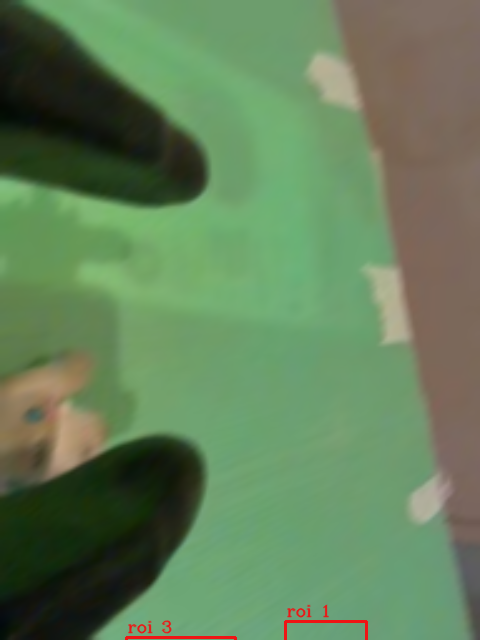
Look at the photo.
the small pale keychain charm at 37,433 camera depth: 14.3 cm.
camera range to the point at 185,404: 20.0 cm.
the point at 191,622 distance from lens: 18.5 cm.
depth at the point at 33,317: 16.8 cm.
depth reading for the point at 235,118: 25.2 cm.
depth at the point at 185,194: 9.7 cm.
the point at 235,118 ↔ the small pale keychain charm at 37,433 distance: 17.5 cm.
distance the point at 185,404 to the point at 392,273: 16.5 cm.
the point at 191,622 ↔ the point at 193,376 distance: 8.2 cm.
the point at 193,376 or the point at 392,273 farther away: The point at 392,273.
